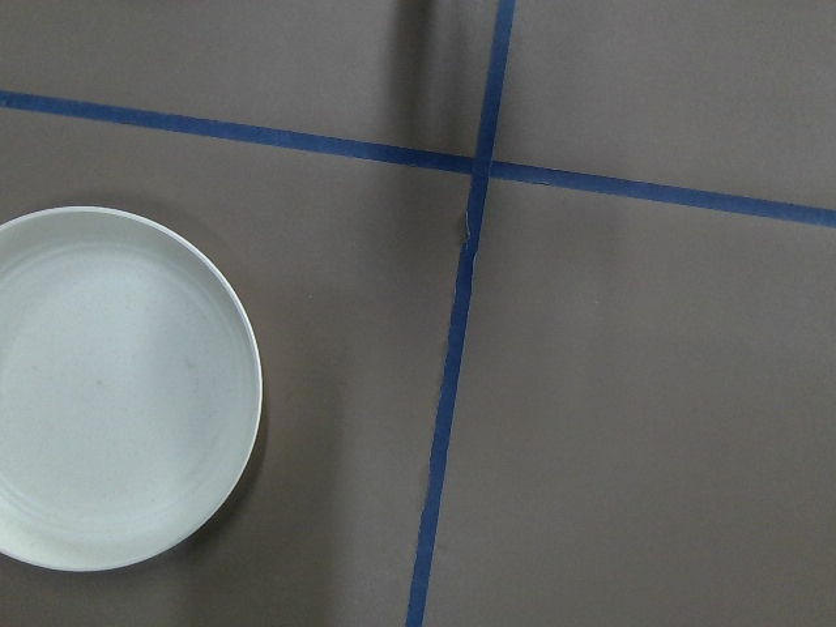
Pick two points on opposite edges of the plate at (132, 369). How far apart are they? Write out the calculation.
True size ≈ 19.7 cm
Edges: (130, 214), (130, 563)
Apparent size = 563 − 214 = 349 px
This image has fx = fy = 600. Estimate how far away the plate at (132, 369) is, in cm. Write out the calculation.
Distance from the camera = focal length × true size / apparent size = 600 × 19.7 / 349 = 33.9 cm
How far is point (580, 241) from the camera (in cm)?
35.6
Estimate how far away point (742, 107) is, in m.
0.355
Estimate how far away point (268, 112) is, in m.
0.357
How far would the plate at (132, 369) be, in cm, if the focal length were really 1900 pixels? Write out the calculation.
Distance from the camera = focal length × true size / apparent size = 1900 × 19.7 / 349 = 107.2 cm
